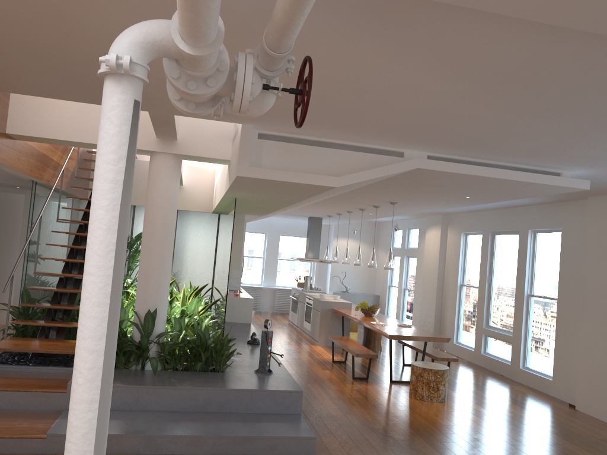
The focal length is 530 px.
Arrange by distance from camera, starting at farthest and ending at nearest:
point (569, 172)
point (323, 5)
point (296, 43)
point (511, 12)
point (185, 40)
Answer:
1. point (569, 172)
2. point (296, 43)
3. point (323, 5)
4. point (511, 12)
5. point (185, 40)

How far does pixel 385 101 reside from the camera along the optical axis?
3.44 meters

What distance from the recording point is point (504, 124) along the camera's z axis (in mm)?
3747

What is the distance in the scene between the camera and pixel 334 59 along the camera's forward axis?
2.80 m

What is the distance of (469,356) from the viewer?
31.0ft

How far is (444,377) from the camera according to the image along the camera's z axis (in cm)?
644

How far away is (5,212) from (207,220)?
11.4 feet

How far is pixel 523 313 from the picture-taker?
807 centimetres

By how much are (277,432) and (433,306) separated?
22.8 feet

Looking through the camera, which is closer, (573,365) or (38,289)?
(38,289)

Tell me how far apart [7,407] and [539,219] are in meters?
7.16

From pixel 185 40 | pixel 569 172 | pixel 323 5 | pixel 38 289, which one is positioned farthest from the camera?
pixel 38 289

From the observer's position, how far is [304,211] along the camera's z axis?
10.6m

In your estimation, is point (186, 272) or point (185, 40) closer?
point (185, 40)

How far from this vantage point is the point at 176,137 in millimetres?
5207

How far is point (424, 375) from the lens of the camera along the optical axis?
253 inches

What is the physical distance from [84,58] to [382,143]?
2.55 meters

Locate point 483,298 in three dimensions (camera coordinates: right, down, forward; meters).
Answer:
(3.15, 1.23, 9.16)

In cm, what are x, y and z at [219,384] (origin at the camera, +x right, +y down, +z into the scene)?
(-79, 148, 496)

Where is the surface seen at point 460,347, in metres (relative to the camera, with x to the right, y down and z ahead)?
(2.92, 2.23, 9.76)

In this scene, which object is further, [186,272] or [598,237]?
[186,272]

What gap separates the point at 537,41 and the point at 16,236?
919 cm

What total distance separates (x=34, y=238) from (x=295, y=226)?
28.0ft
